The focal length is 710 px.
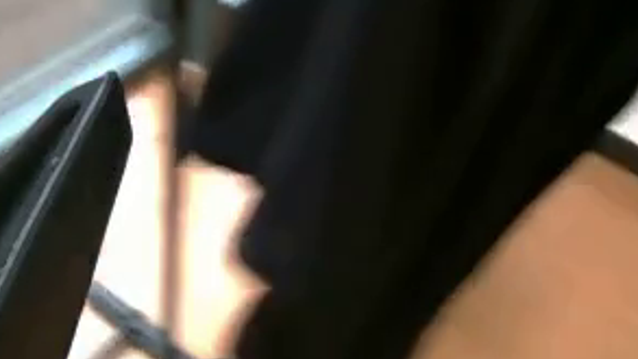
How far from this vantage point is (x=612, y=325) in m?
1.386

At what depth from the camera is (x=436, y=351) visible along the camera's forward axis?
51.03 inches

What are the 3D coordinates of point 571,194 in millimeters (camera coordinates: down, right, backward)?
(32, 576, -1598)

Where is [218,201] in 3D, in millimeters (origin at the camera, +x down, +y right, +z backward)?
(40, -200, -1438)

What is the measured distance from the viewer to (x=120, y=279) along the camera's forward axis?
1.289m

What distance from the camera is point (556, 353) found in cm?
133.2

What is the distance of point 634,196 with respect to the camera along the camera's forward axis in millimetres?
1621

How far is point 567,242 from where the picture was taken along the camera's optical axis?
4.952ft

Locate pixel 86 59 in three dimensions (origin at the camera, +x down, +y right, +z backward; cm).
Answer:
(-26.1, -50.0, -152.3)

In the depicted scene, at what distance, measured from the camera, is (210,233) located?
4.542 ft

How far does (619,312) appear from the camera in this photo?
1.410 meters

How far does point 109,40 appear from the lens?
156.6 cm
